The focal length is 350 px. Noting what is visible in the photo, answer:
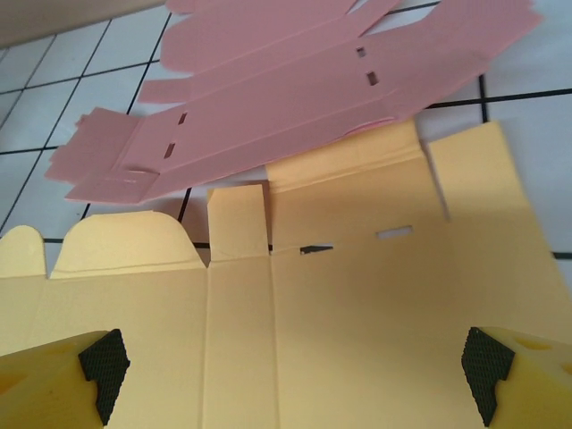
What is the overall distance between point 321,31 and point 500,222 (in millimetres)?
207

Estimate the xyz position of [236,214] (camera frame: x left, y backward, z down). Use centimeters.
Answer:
(3.1, -22.4, -0.3)

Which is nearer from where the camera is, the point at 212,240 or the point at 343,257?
the point at 343,257

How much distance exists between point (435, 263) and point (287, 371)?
0.096 meters

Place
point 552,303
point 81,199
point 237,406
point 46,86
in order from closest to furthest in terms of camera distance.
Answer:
1. point 552,303
2. point 237,406
3. point 81,199
4. point 46,86

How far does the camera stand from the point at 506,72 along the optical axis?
218 millimetres

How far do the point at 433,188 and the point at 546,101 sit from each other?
8.2cm

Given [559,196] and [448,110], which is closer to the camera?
[559,196]

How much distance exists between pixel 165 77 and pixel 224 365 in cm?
27.6

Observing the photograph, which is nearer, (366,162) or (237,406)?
(237,406)

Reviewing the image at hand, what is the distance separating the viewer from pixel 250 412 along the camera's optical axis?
0.594 feet

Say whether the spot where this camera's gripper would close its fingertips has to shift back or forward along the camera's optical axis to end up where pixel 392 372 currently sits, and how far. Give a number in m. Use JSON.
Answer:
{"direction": "forward", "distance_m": 0.075}

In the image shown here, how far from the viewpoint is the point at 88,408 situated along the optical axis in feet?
0.258

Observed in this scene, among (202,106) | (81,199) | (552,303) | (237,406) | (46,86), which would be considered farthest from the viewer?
(46,86)

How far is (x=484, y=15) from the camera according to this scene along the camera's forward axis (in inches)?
8.45

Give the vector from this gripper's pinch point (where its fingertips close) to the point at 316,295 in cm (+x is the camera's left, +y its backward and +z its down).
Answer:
(-1.5, -10.4, 0.9)

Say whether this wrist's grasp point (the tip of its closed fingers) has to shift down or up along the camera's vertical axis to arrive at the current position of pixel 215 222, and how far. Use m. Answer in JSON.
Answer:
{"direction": "up", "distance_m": 0.031}

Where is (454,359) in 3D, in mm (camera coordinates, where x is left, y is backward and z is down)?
(-78, -161, 65)

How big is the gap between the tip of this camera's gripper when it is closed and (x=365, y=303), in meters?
0.102

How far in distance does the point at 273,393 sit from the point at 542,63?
0.812 feet

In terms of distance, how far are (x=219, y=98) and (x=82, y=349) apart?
255 mm

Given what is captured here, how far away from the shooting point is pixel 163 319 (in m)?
0.216

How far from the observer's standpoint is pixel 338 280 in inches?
7.74

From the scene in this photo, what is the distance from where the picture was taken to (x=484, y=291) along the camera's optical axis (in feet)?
0.555

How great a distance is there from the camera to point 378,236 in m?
0.199

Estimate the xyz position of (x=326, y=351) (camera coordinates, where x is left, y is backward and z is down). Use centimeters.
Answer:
(-2.1, -18.2, 6.9)

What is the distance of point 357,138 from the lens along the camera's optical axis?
0.743 ft
